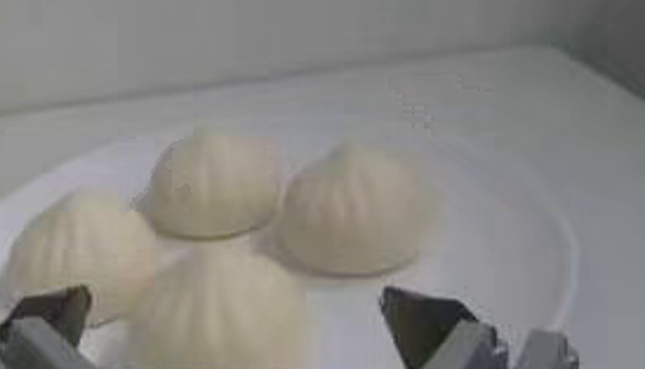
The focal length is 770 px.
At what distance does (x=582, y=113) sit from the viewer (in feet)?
1.908

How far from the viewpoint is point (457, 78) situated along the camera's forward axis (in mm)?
663

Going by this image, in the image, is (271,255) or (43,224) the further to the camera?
(271,255)

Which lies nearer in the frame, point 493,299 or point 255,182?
point 493,299

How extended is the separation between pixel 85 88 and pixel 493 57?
0.366 metres

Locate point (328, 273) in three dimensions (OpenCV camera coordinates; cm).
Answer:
(0.1, 4.5, 40.7)

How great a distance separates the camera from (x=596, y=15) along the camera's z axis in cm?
73.1

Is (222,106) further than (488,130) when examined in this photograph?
Yes

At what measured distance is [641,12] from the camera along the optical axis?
73.7 cm

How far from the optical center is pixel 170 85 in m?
0.690

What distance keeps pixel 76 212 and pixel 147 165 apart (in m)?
0.130

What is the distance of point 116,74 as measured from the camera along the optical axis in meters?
0.677

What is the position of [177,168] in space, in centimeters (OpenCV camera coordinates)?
(-8.3, -1.0, 43.4)

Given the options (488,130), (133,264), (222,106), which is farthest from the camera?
(222,106)

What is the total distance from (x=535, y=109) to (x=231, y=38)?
10.31 inches

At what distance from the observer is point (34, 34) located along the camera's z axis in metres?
0.649

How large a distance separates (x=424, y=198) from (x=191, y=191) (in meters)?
0.125

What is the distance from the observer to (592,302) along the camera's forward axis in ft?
1.269

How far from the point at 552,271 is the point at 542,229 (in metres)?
0.035

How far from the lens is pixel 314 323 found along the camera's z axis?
1.217ft

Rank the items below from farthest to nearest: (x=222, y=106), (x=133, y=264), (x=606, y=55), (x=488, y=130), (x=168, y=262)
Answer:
1. (x=606, y=55)
2. (x=222, y=106)
3. (x=488, y=130)
4. (x=168, y=262)
5. (x=133, y=264)

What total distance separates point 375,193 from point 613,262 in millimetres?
125

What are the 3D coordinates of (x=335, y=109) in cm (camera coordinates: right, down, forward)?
(0.8, -6.1, 62.3)
